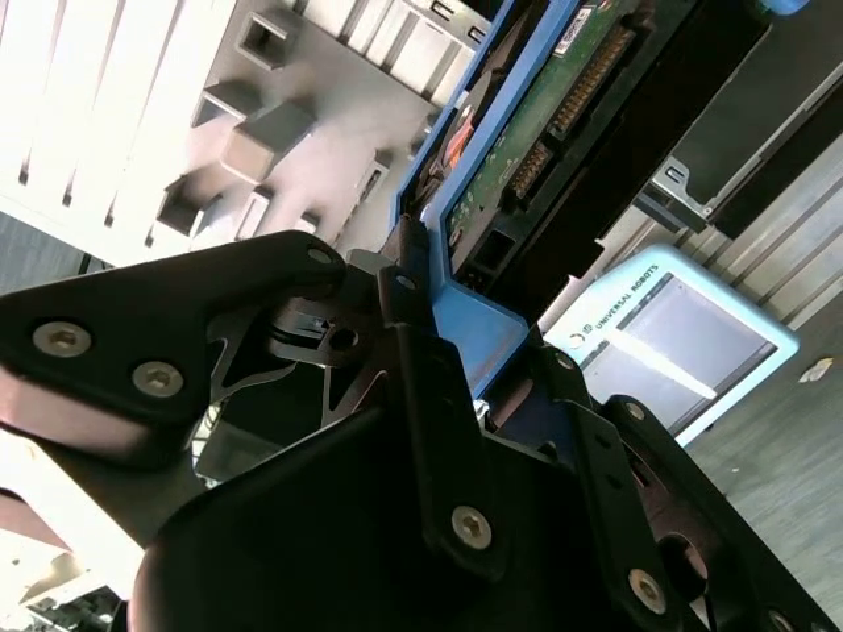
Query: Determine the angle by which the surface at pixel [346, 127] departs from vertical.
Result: around 87 deg
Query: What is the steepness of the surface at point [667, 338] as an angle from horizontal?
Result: around 2 deg
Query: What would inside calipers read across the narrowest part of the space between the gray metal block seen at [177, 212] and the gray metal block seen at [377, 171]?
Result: around 12 cm
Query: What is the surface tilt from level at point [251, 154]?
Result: around 5 deg
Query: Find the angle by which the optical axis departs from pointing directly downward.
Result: around 31 deg
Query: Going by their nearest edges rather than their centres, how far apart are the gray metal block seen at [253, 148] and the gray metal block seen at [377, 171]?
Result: around 5 cm
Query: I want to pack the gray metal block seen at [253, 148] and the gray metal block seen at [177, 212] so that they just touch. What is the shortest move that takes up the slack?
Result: around 10 cm
